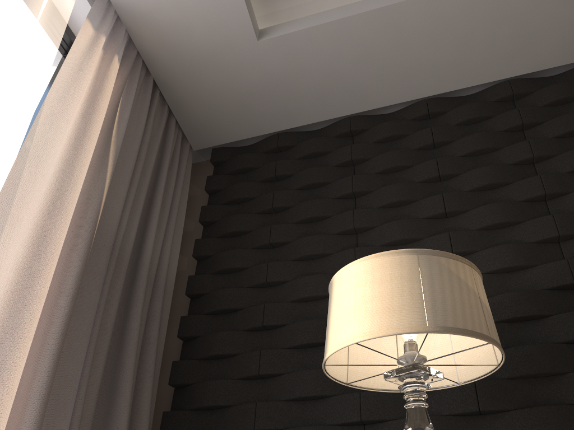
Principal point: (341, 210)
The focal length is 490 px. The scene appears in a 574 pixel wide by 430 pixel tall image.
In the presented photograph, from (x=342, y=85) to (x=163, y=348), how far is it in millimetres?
1477

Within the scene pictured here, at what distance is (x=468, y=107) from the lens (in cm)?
235

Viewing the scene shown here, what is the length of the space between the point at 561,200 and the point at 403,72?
3.05 ft

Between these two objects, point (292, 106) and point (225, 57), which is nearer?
point (225, 57)

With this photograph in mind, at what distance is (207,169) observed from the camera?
2791 millimetres

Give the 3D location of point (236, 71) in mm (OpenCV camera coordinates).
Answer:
(-493, -656, 2331)

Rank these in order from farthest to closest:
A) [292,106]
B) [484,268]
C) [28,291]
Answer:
1. [292,106]
2. [484,268]
3. [28,291]

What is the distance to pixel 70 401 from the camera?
1479 millimetres

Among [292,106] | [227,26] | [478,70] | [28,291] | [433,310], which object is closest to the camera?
[433,310]

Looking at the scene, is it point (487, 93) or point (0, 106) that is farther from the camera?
point (487, 93)

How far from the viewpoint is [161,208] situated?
7.70 ft

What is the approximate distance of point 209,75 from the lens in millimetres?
2351

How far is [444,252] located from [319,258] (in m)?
0.99

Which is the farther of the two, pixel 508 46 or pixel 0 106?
pixel 508 46

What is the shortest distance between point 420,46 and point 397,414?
1.55 m

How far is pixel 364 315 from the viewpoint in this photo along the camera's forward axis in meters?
1.16

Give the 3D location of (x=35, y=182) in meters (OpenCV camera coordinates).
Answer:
(-0.93, -0.08, 1.50)

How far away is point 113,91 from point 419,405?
170 cm

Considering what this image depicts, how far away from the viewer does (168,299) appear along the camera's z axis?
223cm

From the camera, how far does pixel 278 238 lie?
2251 millimetres

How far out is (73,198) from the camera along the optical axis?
1624 mm

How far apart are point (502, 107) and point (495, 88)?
0.12 m

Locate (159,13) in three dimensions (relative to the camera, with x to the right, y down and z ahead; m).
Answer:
(-0.77, -0.83, 2.08)
